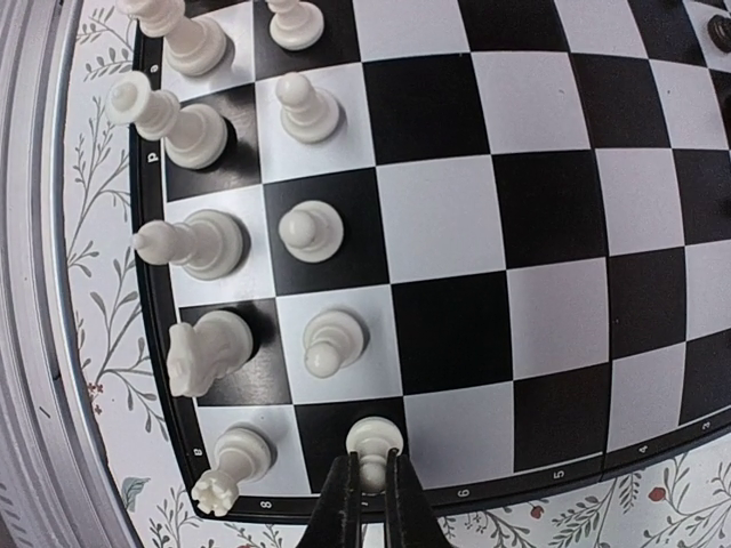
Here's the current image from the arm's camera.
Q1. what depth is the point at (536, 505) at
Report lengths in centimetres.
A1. 11.9cm from the camera.

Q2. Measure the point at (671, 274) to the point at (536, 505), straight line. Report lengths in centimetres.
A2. It comes to 9.5cm.

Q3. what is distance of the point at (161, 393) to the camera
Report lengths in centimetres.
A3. Looks like 10.9cm.

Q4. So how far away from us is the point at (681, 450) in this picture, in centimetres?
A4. Roughly 9.9cm from the viewpoint.

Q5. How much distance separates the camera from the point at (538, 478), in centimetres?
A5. It's roughly 10.3cm from the lens.

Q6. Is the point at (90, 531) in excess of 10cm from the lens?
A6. yes

